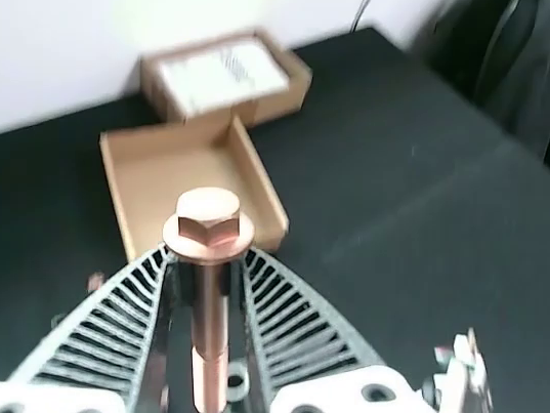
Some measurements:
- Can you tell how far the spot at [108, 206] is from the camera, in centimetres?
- around 49.6 cm
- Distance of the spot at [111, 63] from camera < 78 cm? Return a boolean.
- true
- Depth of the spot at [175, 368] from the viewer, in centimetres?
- around 40.0 cm
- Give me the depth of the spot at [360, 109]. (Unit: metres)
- around 0.688 m
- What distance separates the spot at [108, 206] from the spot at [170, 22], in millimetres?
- around 252 mm
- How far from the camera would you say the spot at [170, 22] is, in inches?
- around 22.7 in
